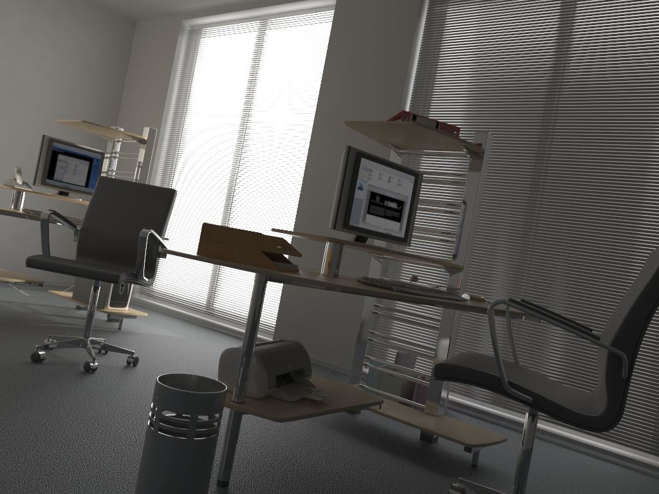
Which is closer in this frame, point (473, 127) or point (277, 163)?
point (473, 127)

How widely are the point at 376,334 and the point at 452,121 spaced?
172cm

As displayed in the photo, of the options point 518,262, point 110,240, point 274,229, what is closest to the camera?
point 274,229

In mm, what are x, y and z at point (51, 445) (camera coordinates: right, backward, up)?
(-952, -1956, -680)

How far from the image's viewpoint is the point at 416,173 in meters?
2.79

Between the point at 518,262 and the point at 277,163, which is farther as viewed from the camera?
the point at 277,163

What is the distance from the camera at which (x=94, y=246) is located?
3360mm

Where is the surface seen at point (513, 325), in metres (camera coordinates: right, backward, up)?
(1.15, -3.56, -0.49)

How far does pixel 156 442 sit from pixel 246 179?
3699 mm

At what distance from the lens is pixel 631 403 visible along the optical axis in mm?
3134

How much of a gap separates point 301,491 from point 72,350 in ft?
6.46

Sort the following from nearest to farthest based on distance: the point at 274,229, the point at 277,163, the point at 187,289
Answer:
the point at 274,229 < the point at 277,163 < the point at 187,289

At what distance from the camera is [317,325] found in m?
4.36

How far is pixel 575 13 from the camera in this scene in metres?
3.58

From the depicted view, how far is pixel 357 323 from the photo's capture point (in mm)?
4153

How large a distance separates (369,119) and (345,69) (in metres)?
0.51

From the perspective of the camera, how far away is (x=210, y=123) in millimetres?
5675

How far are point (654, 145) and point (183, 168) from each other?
4.23m

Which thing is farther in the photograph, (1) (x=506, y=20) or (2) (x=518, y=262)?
(1) (x=506, y=20)

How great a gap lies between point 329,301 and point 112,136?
2.24 m

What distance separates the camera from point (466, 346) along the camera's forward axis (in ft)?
12.2

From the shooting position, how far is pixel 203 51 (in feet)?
18.6

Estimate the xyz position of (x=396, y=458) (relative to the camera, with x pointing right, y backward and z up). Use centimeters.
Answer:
(29, -248, -92)
